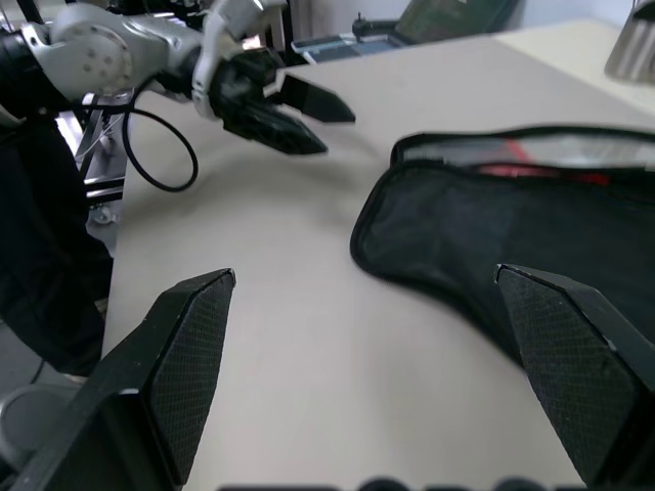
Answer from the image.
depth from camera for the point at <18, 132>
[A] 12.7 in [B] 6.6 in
[A] 12.7 in

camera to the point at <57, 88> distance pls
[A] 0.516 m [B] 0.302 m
[B] 0.302 m

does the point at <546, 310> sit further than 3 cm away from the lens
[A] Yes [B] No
[A] Yes

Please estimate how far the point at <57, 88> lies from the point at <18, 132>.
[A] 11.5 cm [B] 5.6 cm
[B] 5.6 cm

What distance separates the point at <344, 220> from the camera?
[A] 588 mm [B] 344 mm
[B] 344 mm

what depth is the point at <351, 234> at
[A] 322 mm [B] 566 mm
[A] 322 mm

